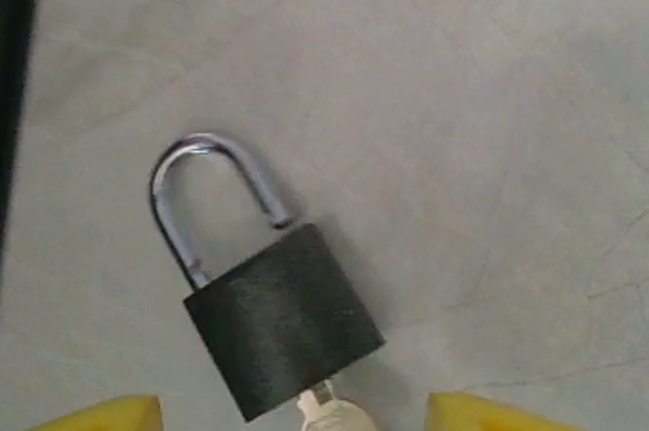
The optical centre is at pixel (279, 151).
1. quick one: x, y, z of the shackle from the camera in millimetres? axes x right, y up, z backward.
(-17, 2, -164)
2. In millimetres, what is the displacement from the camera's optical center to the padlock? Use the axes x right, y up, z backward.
(0, -34, -150)
